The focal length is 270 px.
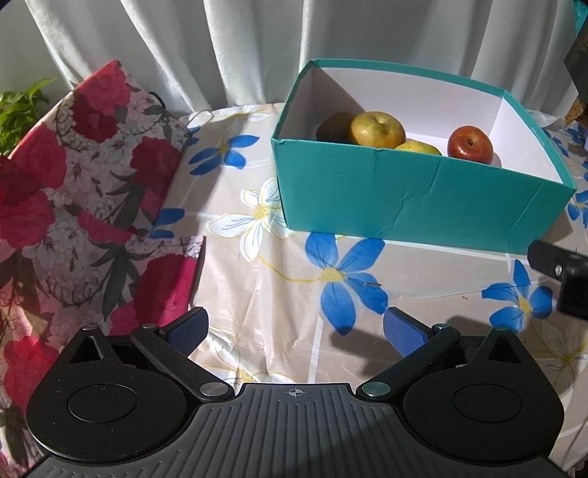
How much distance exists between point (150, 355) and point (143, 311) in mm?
202

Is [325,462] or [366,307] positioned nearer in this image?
[325,462]

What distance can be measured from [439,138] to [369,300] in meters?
0.289

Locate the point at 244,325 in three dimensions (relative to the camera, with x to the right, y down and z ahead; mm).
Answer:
(-43, 71, 228)

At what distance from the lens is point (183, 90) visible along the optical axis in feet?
1.314

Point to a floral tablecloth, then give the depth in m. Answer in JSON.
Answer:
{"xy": [279, 279], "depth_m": 0.248}

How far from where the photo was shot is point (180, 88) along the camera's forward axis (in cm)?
39.4

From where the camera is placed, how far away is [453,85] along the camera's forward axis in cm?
28.0

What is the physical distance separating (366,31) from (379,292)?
40.1cm

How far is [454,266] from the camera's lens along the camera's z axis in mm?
239

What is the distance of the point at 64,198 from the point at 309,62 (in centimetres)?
33.6

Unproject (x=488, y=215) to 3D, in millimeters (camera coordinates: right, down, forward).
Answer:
(175, -25, 202)

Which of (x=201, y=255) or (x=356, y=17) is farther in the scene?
(x=356, y=17)

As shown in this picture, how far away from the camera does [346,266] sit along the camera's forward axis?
0.252 meters

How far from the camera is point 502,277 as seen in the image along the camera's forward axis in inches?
8.83

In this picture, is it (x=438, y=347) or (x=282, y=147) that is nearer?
(x=438, y=347)

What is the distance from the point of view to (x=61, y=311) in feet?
0.625

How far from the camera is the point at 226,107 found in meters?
0.464
